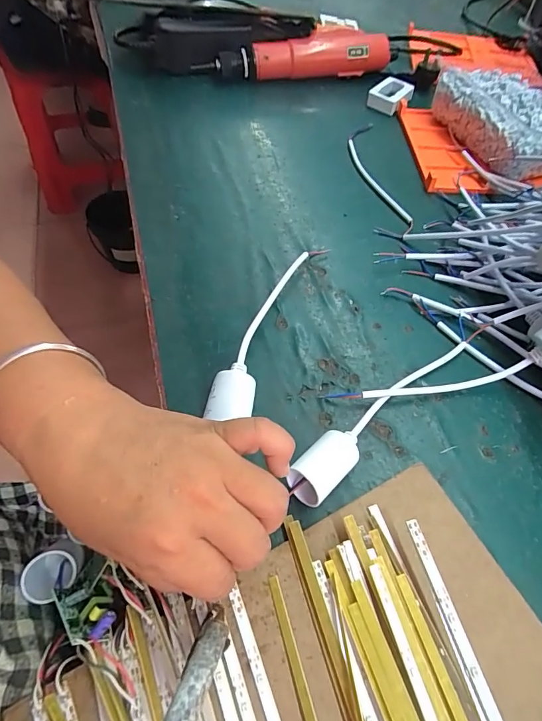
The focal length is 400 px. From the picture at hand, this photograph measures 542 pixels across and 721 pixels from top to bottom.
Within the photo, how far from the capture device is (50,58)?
3.955 ft

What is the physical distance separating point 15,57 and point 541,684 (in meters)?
1.669

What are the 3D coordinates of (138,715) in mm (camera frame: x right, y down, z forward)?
(-60, 165, 183)

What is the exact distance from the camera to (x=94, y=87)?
125.5 centimetres

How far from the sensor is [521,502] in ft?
0.828

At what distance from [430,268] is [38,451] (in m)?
0.340

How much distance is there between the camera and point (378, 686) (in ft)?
0.622

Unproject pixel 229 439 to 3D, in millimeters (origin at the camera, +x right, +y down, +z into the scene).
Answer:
(-19, 40, 201)

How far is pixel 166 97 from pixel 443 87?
0.337m

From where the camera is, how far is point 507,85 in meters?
0.452

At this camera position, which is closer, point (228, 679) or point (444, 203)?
point (228, 679)

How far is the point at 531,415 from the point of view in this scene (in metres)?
0.290

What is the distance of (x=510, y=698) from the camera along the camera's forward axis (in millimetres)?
191

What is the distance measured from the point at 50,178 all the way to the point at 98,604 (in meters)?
1.574

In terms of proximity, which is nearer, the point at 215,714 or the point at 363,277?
the point at 215,714

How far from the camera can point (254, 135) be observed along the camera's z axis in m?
0.485

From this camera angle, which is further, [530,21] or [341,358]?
[530,21]

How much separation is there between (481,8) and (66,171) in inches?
49.68

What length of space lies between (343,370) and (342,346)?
0.072 feet

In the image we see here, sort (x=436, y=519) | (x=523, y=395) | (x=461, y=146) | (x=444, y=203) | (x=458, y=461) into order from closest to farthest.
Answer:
(x=436, y=519)
(x=458, y=461)
(x=523, y=395)
(x=444, y=203)
(x=461, y=146)

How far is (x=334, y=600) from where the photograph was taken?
214mm

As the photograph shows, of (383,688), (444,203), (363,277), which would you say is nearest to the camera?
(383,688)

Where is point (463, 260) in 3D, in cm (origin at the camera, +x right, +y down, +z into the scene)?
(17.9, -9.1, 36.6)
